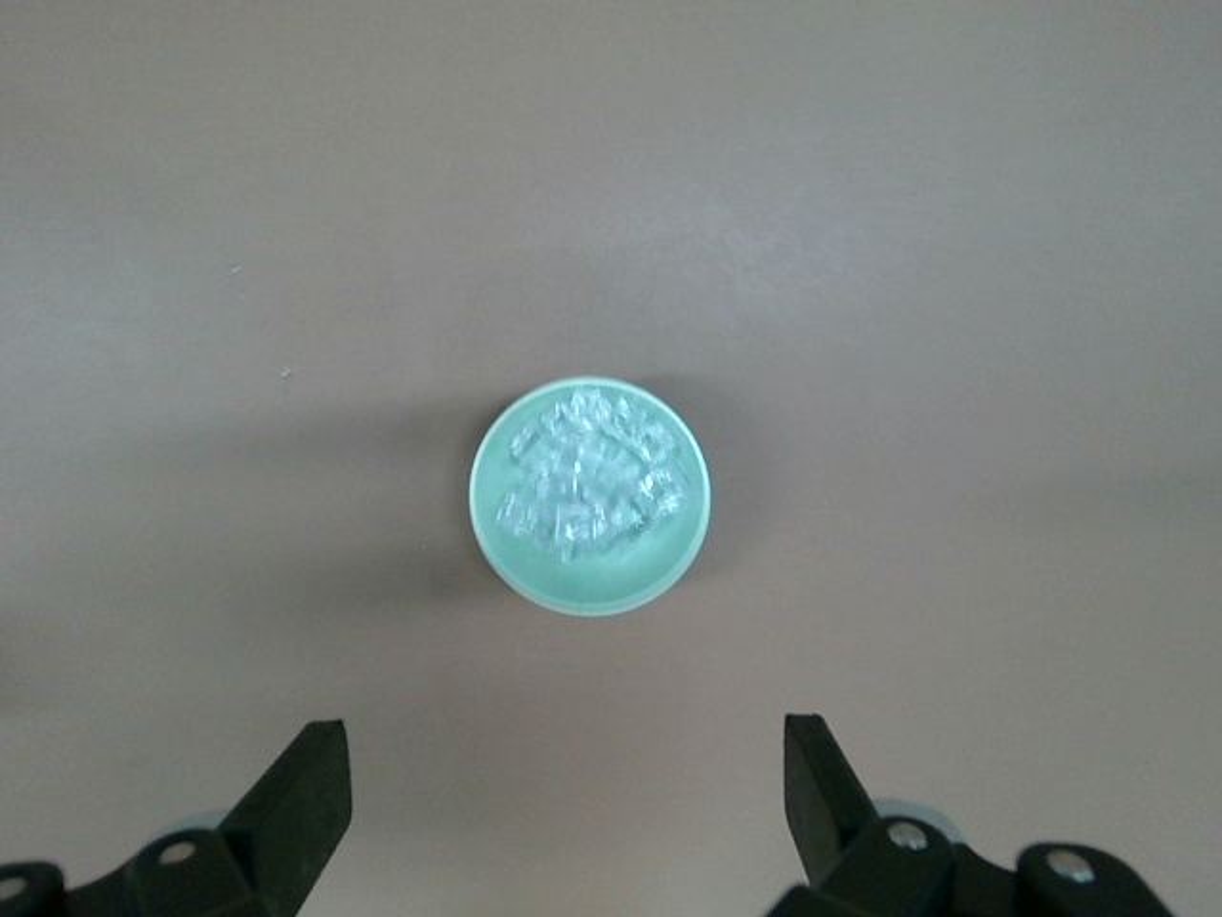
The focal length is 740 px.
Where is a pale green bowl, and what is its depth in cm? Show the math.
Location: (608, 583)
Opposite edges: (470, 496), (709, 496)
Span in pixels = 709 - 470 = 239 px
Actual span ≈ 13.5 cm
Depth = focal length × actual span / span in pixels = 740 × 13.5 / 239 = 41.8 cm
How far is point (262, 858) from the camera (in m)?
0.114
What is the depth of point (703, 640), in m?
0.482
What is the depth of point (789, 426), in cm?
45.7
